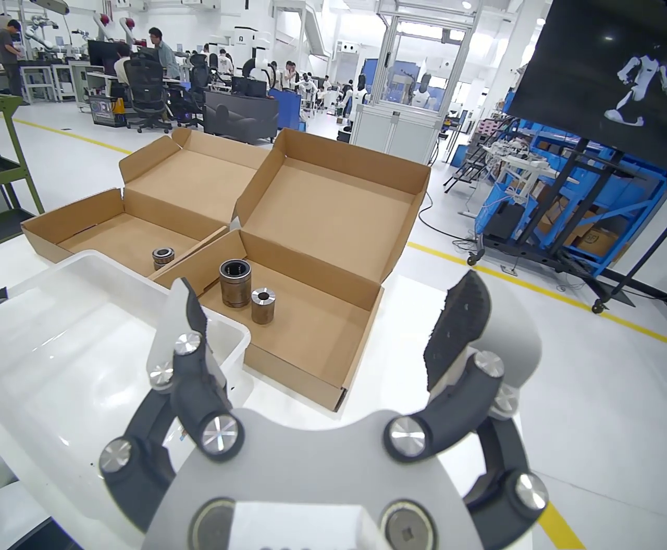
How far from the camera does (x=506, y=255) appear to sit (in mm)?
2035

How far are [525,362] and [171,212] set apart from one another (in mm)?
645

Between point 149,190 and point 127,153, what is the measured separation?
2361mm

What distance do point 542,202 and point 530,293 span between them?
641mm

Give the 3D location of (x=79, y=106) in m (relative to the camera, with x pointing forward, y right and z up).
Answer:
(3.133, -3.379, 2.176)

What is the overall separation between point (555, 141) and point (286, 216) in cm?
362.0

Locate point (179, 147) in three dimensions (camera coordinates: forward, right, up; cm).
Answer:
(67.8, -40.7, 32.5)

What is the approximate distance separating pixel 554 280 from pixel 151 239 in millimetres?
2560

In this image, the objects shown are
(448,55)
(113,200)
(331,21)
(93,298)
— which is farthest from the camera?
(331,21)

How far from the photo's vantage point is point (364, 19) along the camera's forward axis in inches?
163.42

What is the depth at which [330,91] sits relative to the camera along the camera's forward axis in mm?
4878

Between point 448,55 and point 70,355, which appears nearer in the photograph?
point 70,355

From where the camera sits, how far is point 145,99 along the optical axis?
2.673 m

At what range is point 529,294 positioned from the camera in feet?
5.402

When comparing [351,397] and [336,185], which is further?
[336,185]

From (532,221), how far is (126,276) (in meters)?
2.325

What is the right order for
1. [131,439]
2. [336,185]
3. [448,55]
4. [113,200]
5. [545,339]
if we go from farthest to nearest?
[448,55], [545,339], [113,200], [336,185], [131,439]

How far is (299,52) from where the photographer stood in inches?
176.33

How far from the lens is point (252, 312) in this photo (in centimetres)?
40.4

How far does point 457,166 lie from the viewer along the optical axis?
373.9 centimetres

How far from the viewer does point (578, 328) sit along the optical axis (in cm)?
142.1

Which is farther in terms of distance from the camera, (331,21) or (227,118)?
(331,21)

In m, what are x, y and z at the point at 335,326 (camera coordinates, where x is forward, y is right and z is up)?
(0.434, 0.016, -0.108)
